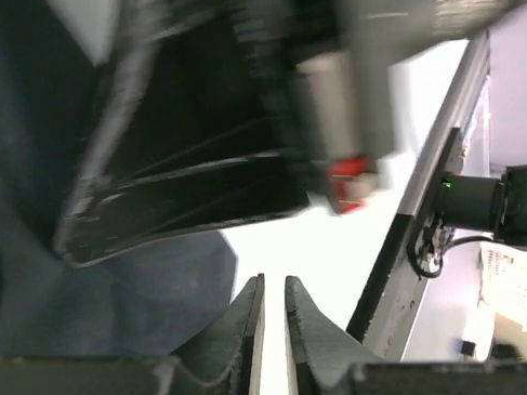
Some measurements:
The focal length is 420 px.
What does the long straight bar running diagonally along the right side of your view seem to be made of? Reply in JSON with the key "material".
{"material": "metal"}
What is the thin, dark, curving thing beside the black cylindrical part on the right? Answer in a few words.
A black cable.
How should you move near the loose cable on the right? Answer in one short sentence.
Keep clear of the cable so you don't snag or pull it.
Under 30mm from my fingertips to the spot located at column 57, row 287? Return a boolean.
False
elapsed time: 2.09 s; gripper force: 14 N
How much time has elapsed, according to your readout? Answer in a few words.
2.09 s
